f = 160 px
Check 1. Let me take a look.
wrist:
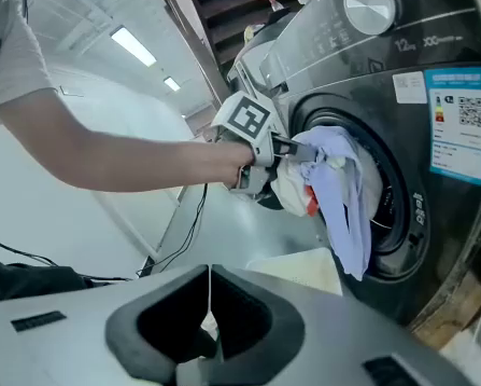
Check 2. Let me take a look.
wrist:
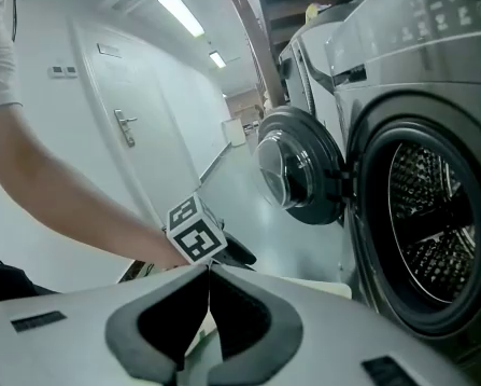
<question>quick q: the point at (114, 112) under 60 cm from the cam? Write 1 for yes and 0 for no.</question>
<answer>0</answer>
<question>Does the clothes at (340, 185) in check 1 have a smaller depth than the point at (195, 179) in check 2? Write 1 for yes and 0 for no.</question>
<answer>1</answer>
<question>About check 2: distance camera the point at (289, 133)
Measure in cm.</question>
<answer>52.9 cm.</answer>
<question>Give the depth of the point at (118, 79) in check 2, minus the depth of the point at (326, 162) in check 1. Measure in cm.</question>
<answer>74.2 cm.</answer>
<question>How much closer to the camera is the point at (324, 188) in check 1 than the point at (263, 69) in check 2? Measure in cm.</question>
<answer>115.7 cm.</answer>
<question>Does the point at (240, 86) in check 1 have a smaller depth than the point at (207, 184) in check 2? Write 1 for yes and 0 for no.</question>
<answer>1</answer>
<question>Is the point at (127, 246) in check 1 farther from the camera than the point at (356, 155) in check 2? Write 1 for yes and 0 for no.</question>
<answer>1</answer>
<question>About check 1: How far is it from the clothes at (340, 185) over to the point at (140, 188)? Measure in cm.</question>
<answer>34.7 cm.</answer>
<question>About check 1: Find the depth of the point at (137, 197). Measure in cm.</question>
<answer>143.4 cm.</answer>
